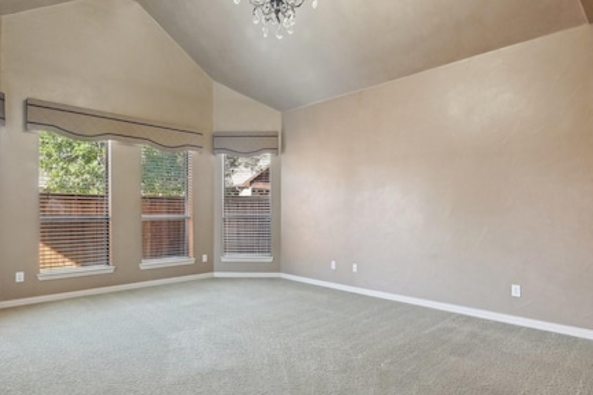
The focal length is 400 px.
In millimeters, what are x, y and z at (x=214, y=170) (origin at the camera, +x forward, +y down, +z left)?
(6516, -427, 1332)

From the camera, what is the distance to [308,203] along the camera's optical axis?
619cm

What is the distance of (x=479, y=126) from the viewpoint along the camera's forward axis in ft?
14.3

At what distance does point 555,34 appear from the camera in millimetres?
3837

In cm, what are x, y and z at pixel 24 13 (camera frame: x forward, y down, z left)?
(464, -213, 316)

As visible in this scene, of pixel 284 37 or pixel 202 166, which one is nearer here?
pixel 284 37

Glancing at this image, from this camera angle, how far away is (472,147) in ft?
14.5

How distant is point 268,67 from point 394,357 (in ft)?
13.5

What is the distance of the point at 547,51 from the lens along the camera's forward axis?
3.89 m

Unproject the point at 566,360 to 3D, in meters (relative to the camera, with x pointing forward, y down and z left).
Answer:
(3.12, 1.25, -2.07)

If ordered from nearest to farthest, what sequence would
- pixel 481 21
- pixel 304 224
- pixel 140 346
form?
pixel 140 346
pixel 481 21
pixel 304 224

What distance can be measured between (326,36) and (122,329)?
3.85 m

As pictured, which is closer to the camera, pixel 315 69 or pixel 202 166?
pixel 315 69

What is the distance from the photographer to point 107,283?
17.5 feet

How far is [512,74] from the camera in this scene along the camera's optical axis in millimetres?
4105

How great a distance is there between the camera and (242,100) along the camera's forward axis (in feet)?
21.5

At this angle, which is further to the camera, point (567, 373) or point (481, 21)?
point (481, 21)

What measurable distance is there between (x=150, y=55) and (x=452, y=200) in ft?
14.9

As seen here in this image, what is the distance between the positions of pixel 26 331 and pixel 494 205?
4.75m

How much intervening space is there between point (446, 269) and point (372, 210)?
1221 mm

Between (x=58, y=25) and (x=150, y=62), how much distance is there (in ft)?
4.01

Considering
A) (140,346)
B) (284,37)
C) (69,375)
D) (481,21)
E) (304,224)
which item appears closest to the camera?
(69,375)

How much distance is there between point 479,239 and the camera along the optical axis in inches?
170
